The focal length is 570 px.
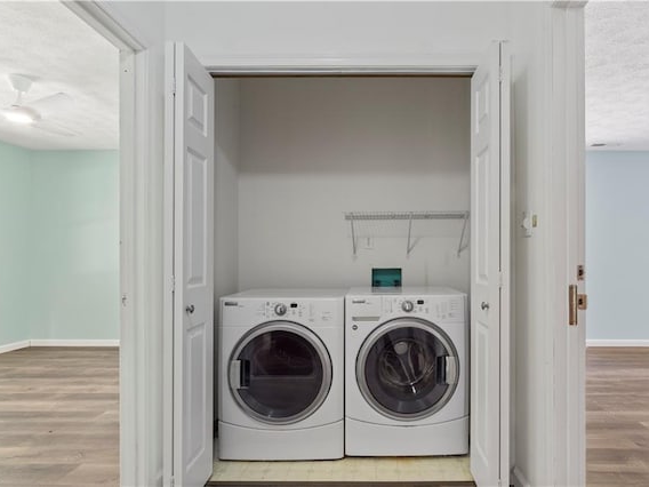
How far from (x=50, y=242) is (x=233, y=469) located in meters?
4.60

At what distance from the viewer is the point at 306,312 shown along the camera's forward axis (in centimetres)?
293

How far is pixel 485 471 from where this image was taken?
2.40 meters

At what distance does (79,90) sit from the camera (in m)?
4.29

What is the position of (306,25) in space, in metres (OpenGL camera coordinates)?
(-0.08, 1.00, -2.64)

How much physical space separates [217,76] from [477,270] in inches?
59.6

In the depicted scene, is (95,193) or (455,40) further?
(95,193)

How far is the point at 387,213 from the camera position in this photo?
12.4ft

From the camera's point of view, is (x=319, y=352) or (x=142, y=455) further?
(x=319, y=352)

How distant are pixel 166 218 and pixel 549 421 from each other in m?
1.64

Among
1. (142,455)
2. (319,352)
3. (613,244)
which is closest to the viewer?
(142,455)

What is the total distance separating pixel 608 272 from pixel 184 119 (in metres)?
5.66

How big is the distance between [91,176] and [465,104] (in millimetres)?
4488

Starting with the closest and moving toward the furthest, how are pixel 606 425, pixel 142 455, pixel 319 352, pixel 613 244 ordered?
pixel 142 455, pixel 319 352, pixel 606 425, pixel 613 244

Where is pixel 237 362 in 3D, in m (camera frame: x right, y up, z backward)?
(-0.45, -0.61, -2.92)

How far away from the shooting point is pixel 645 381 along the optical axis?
473 centimetres

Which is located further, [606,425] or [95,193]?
[95,193]

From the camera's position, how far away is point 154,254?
7.90 feet

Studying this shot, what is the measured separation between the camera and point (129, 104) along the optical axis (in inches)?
90.8

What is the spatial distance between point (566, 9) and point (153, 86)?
1.63 m

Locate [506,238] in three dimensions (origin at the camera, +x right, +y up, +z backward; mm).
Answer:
(708, 20, -2230)

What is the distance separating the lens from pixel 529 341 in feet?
7.68

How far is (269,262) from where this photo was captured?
3855 millimetres
